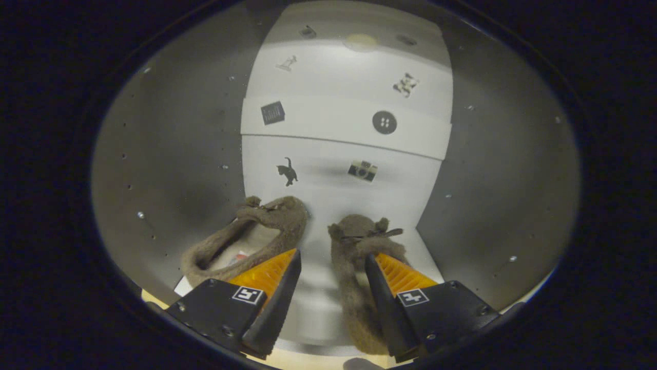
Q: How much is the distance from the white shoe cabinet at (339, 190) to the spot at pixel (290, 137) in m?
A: Around 0.127 m
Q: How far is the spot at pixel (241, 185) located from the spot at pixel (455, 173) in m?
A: Around 0.365 m
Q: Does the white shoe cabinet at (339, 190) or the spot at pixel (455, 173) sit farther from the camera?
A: The white shoe cabinet at (339, 190)
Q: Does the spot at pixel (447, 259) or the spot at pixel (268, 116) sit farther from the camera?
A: The spot at pixel (268, 116)
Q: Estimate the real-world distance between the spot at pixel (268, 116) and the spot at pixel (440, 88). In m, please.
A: Around 0.295 m
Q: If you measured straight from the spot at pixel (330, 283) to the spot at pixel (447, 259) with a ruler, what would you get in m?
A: Around 0.174 m
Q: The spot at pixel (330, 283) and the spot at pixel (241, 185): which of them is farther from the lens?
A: The spot at pixel (241, 185)
